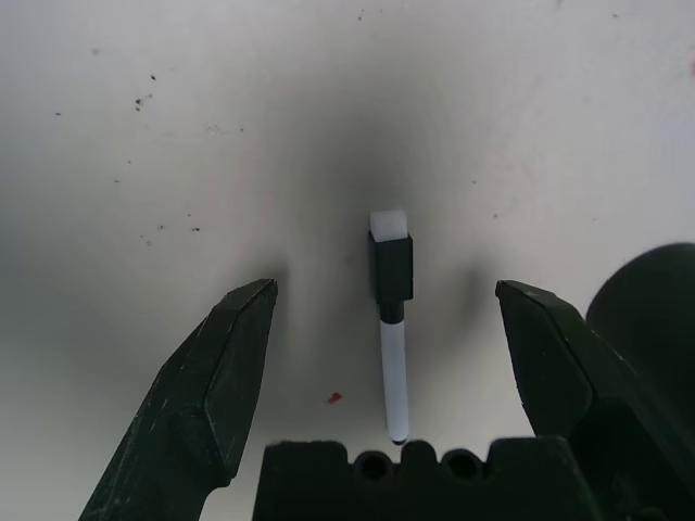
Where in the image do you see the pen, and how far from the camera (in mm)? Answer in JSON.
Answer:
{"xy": [391, 327], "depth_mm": 152}

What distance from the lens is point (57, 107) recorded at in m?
0.104

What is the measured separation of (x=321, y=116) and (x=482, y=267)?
0.078 metres

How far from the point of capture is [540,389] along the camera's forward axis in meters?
0.098

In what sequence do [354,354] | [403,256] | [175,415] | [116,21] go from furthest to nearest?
[354,354]
[403,256]
[116,21]
[175,415]

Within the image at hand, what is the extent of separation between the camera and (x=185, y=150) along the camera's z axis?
0.377 ft

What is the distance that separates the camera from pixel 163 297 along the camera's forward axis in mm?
136

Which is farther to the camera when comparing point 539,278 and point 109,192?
point 539,278

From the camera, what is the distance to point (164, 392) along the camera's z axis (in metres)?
0.078

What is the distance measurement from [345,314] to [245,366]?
57 millimetres

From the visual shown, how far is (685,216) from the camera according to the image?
0.510 ft

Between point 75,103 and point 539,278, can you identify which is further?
point 539,278

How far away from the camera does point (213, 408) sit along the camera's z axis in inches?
3.10

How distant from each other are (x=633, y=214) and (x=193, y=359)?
15.3cm

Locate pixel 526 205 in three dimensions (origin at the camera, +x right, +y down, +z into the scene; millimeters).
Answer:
(61, -17, 142)

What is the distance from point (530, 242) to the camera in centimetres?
14.9

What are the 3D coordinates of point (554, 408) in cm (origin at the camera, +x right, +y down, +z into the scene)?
(4.5, 3.3, 9.0)

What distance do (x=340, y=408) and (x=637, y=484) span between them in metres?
0.119
